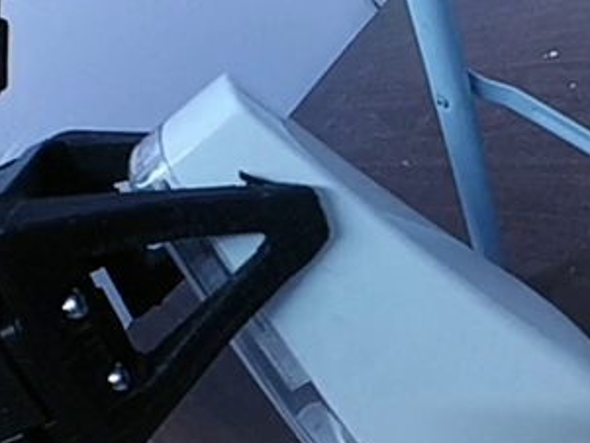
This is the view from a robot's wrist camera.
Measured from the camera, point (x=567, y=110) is 0.406 meters away.
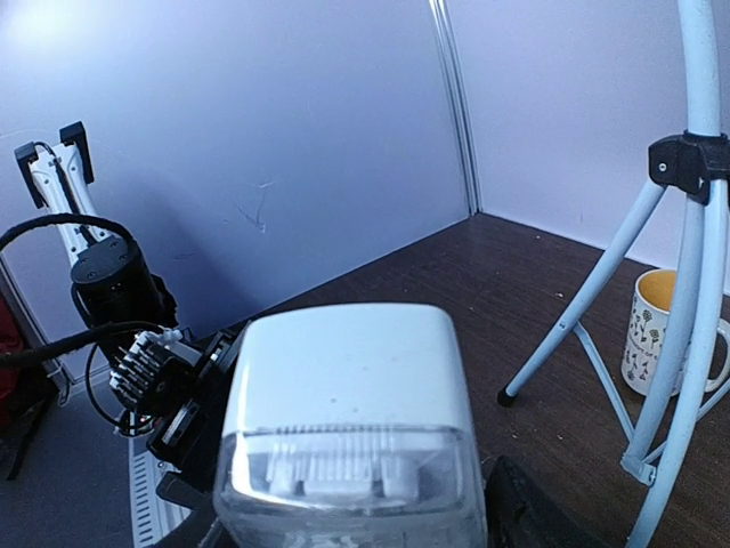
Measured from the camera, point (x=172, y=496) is 0.185 meters away.
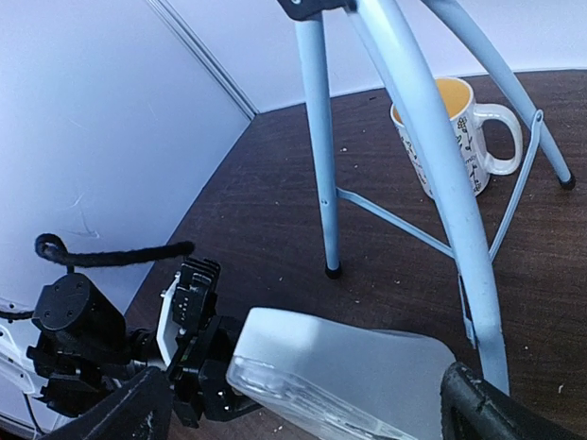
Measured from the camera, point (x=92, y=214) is 0.594 meters away.
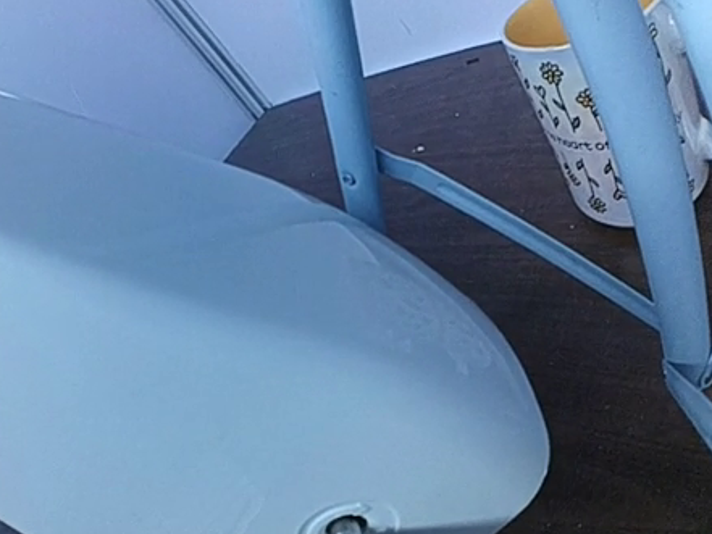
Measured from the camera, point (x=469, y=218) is 0.365 meters away.
